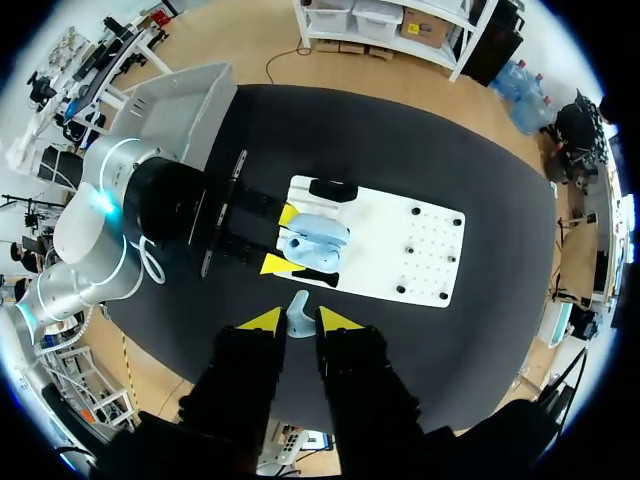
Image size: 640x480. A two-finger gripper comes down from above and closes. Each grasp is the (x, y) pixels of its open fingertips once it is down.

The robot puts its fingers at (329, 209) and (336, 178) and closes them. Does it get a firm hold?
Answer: Yes

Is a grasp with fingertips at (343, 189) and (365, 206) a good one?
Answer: No

